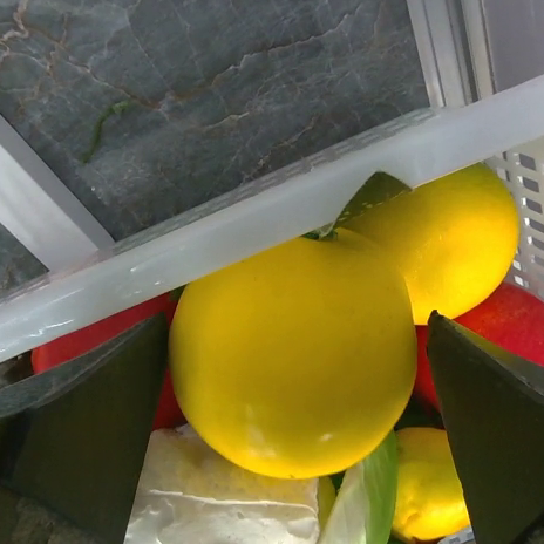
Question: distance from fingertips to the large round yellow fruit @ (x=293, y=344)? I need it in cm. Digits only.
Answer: 3.0

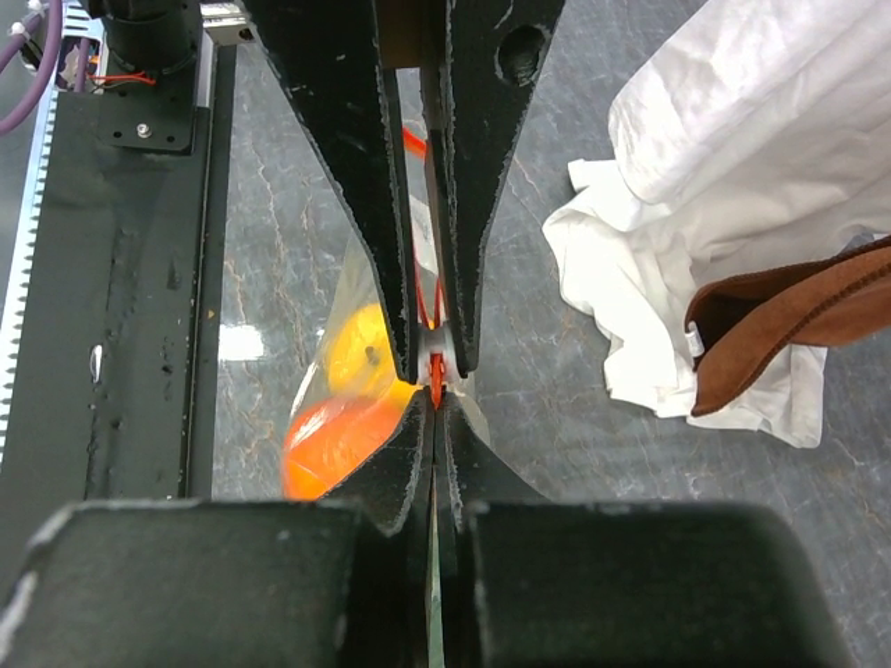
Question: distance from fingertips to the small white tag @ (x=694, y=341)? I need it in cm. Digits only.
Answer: 36.7

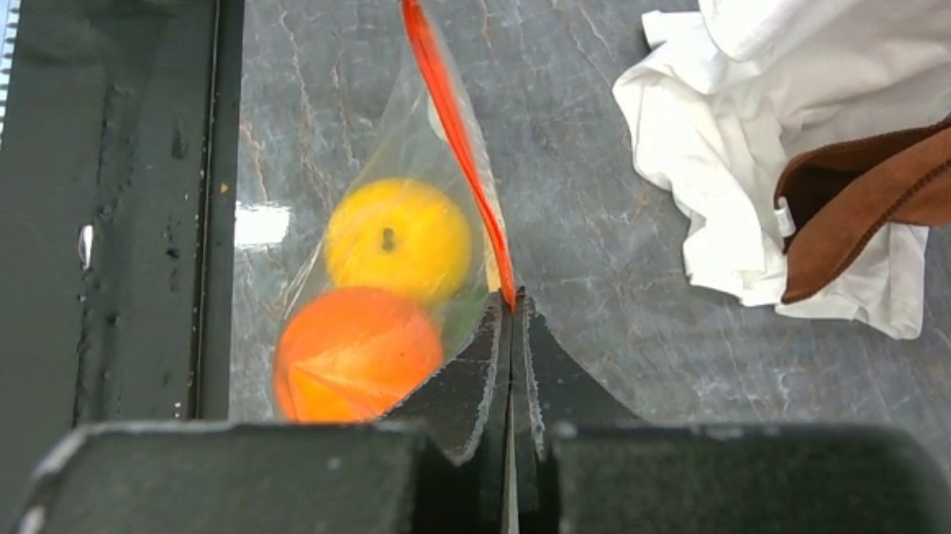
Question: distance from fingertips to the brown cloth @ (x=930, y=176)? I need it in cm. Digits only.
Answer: 28.3

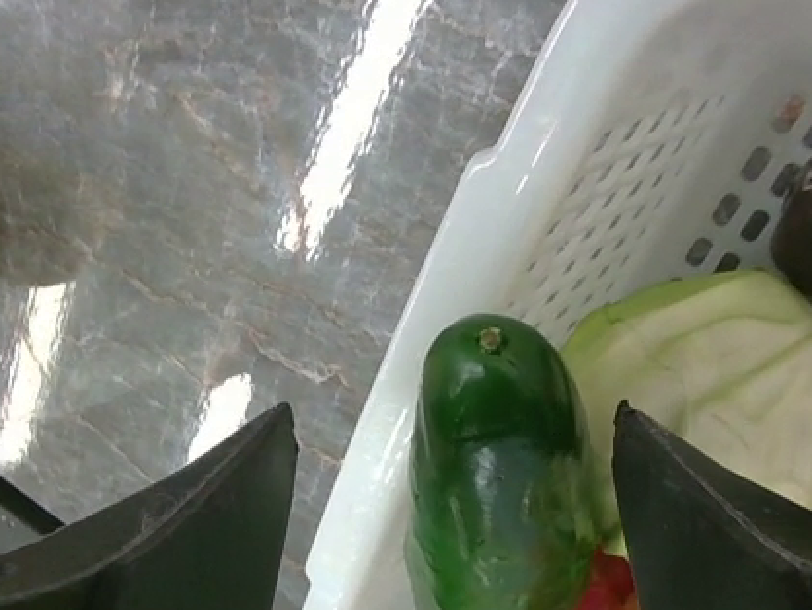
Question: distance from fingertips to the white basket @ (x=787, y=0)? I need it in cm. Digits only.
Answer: 9.4

